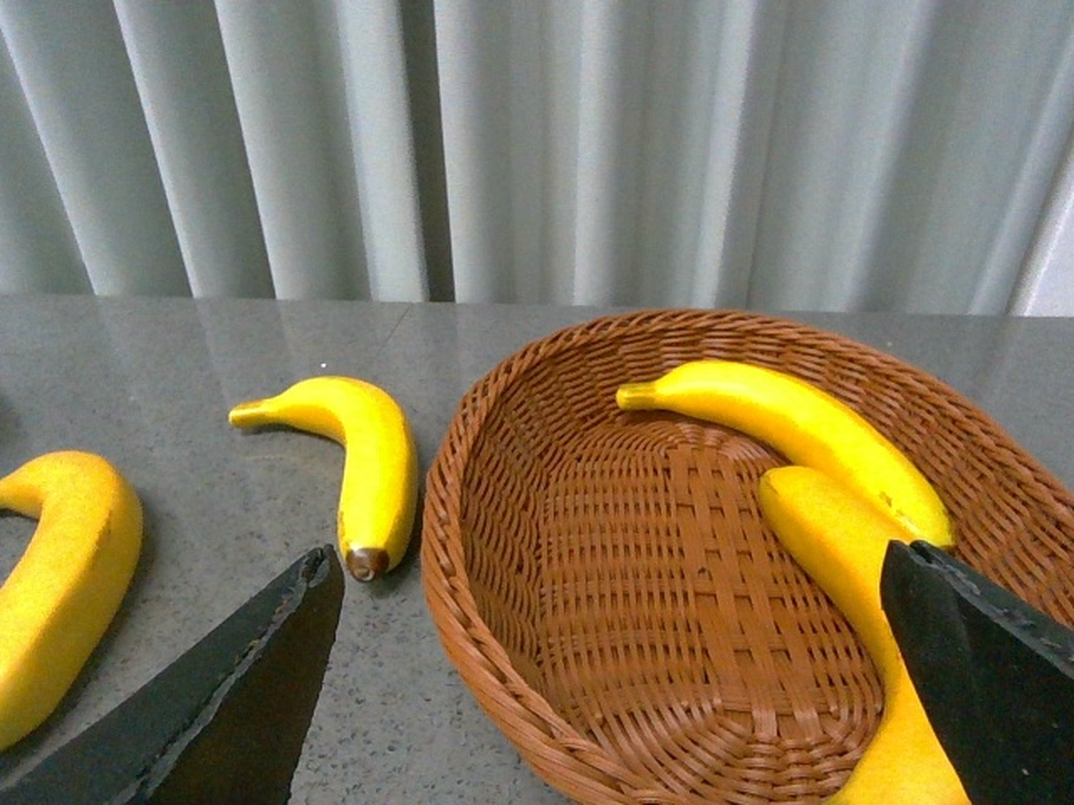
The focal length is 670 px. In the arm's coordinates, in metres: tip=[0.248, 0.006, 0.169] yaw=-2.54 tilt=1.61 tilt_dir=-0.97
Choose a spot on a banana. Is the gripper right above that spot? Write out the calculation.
Banana: at (61, 596)
Spot straight below the gripper: below the picture
Error right in the picture ≈ -0.202 m
Error up in the picture ≈ 0.121 m
Picture right, in the arm's axes = (cos(yaw), sin(yaw)) = (cos(-2.54), sin(-2.54)) = (-0.824, -0.566)
Picture up, in the arm's axes = (-sin(yaw), cos(yaw)) = (0.566, -0.824)
Move = error right * picture right + error up * picture up = -0.202 * (-0.824, -0.566) + 0.121 * (0.566, -0.824) = (0.235, 0.015) m
Target = tip + move = (0.248, 0.006) + (0.235, 0.015) = (0.483, 0.021) m
Distance to move = sqrt(0.235^2 + 0.015^2) = 0.235 m
Lined up (within 0.02 m)? 0.235 >= 0.02, so no
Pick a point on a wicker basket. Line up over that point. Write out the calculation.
Wicker basket: at (625, 612)
Spot straight below the gripper: below the picture
Error right in the picture ≈ 0.024 m
Error up in the picture ≈ 0.134 m
Picture right, in the arm's axes = (cos(yaw), sin(yaw)) = (cos(-2.54), sin(-2.54)) = (-0.824, -0.566)
Picture up, in the arm's axes = (-sin(yaw), cos(yaw)) = (0.566, -0.824)
Move = error right * picture right + error up * picture up = 0.024 * (-0.824, -0.566) + 0.134 * (0.566, -0.824) = (0.056, -0.124) m
Target = tip + move = (0.248, 0.006) + (0.056, -0.124) = (0.304, -0.118) m
Distance to move = sqrt(0.056^2 + (-0.124)^2) = 0.136 m
Lined up before moving (within 0.02 m)? 0.136 >= 0.02, so no
